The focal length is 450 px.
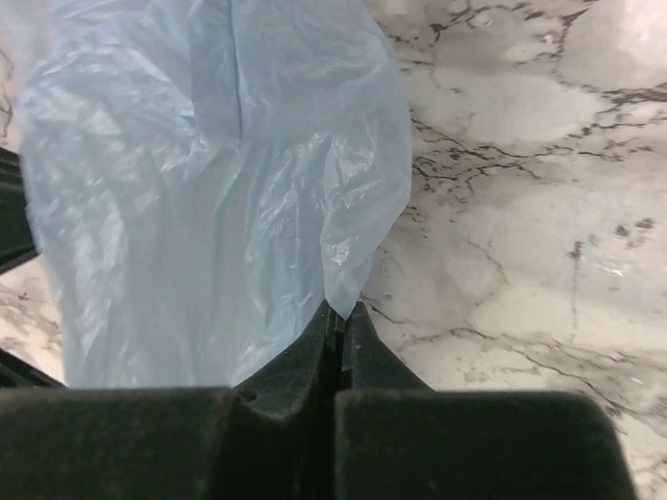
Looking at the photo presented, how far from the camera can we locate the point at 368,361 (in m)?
0.091

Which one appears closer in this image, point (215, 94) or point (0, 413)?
point (0, 413)

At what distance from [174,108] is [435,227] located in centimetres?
11.6

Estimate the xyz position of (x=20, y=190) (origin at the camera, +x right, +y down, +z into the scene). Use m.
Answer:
(-0.111, -0.021, 0.166)

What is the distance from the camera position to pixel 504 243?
17.1 centimetres

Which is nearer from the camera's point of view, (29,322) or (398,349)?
(398,349)

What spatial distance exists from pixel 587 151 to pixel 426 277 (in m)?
0.079

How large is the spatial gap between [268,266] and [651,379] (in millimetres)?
152

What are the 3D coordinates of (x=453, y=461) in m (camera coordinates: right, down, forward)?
(0.008, 0.014, 0.030)

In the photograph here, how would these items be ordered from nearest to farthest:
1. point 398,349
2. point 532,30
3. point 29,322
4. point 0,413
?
point 0,413 < point 532,30 < point 398,349 < point 29,322

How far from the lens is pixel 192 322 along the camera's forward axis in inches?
6.84

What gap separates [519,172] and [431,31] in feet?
0.191

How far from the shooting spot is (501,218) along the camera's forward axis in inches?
6.62

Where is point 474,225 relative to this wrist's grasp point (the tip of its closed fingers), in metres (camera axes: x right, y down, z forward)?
(0.051, -0.029, 0.025)

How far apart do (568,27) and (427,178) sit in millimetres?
68

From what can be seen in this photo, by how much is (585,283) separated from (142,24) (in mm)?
212

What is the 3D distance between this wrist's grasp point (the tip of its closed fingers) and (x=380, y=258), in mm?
55

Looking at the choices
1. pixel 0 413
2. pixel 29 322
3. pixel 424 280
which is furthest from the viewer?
pixel 29 322

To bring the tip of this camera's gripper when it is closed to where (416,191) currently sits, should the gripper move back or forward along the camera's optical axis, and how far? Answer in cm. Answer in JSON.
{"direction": "forward", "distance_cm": 3.1}

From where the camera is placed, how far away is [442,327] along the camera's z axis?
0.651ft

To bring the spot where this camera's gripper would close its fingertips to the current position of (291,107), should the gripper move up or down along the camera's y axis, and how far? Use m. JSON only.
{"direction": "up", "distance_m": 0.071}

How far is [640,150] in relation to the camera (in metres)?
0.139

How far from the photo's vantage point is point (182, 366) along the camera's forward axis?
0.575 ft

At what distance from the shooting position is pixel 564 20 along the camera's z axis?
13.6 centimetres

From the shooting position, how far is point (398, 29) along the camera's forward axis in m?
0.160

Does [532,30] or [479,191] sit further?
[479,191]

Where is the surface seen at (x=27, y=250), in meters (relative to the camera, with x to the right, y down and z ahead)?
(-0.118, 0.000, 0.182)
